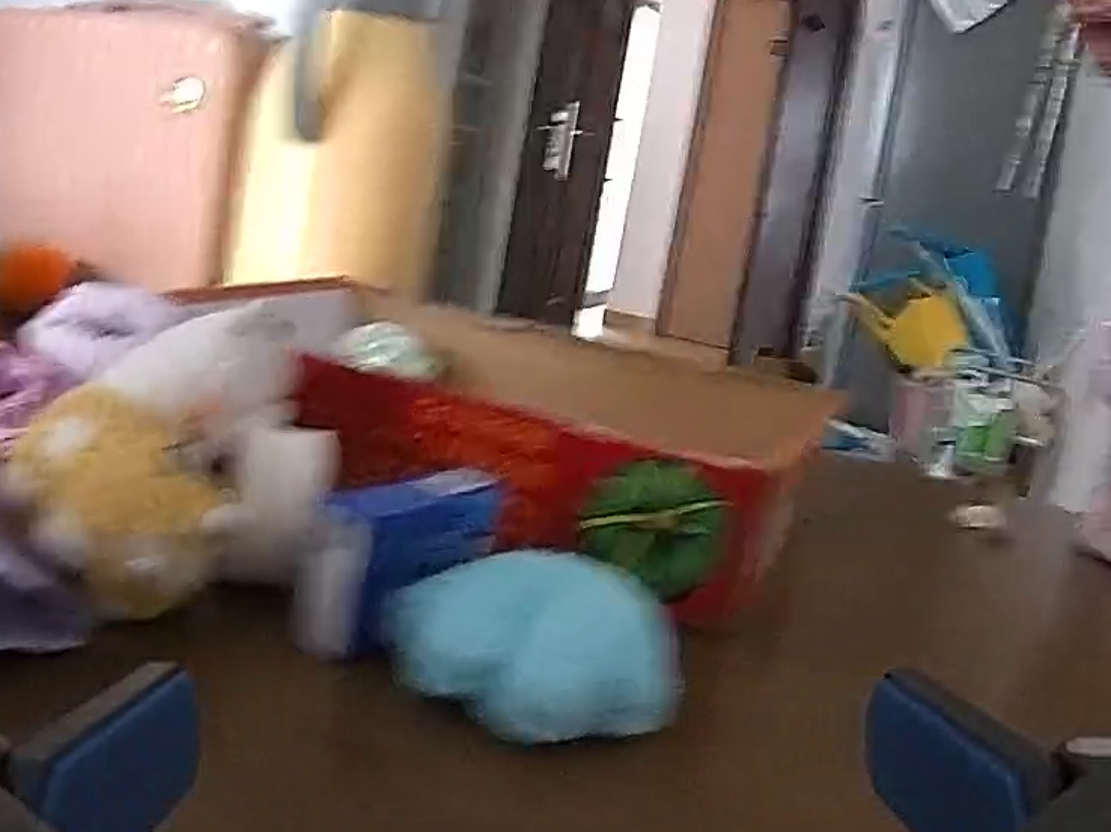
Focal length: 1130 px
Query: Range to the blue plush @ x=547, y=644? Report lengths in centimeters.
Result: It's 33.4 cm away.
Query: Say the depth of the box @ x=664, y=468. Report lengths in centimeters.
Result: That's 42.8 cm.
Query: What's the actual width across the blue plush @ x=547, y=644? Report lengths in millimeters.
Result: Looks like 89 mm.
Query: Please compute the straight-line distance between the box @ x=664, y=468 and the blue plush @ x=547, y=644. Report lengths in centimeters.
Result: Just about 11.5 cm.
